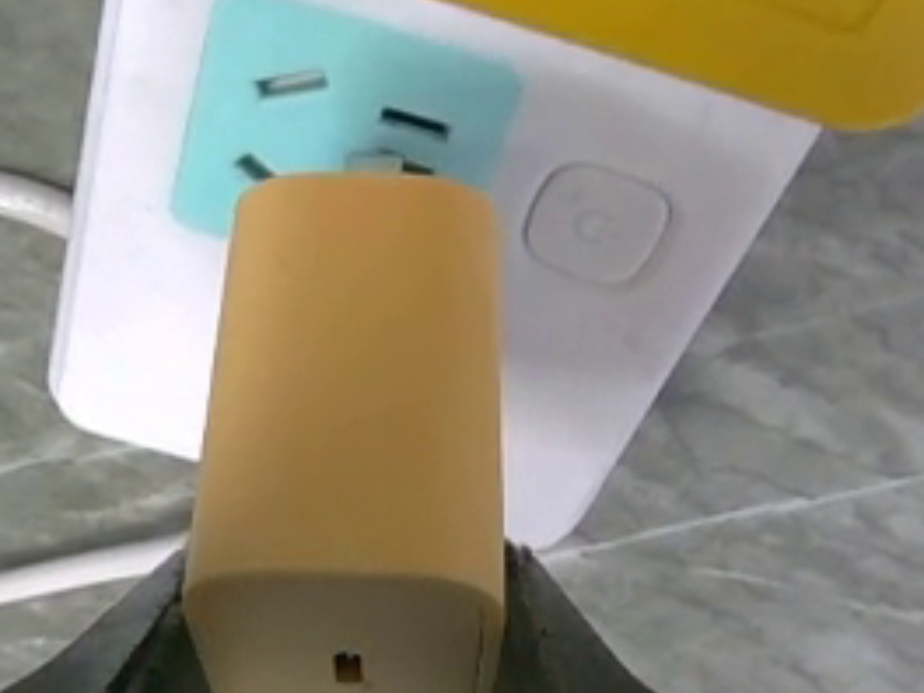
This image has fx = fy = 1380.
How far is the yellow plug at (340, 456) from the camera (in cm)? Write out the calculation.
True size ≈ 2.6 cm
Opposite edges: (204, 456), (498, 456)
Size in the image = 498 - 204 = 294 px
Distance from the camera = focal length × true size / size in the image = 1380 × 2.6 / 294 = 12.2 cm
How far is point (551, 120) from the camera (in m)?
0.150
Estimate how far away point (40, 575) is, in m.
0.283
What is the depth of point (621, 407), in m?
0.180
